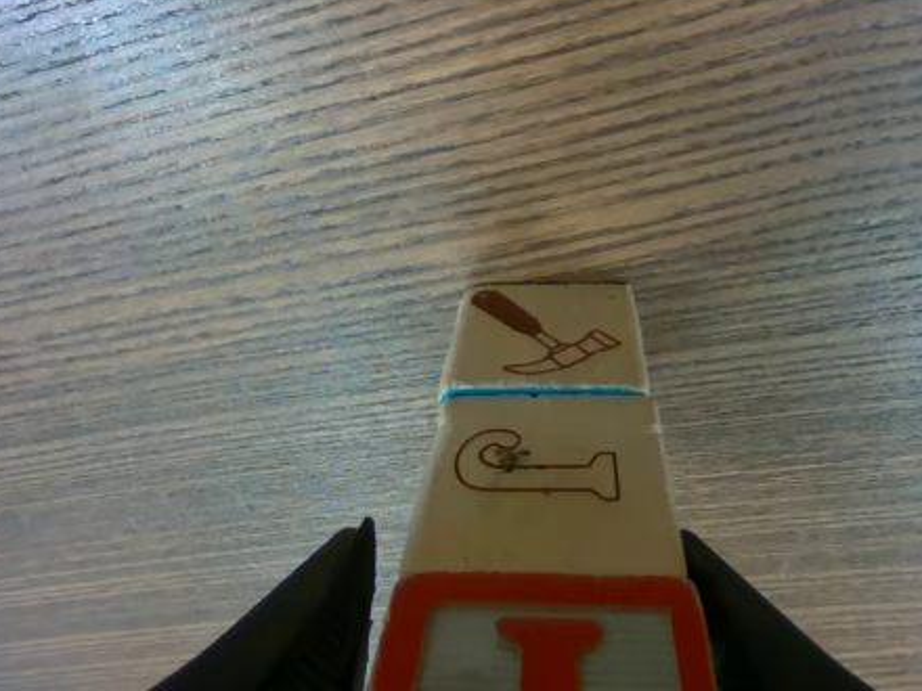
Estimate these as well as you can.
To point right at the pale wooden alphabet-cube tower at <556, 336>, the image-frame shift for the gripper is up.
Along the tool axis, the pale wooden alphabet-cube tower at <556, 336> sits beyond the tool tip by 1 inch.
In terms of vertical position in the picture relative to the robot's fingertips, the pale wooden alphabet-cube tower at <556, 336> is further up.
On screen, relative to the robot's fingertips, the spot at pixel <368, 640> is lower.
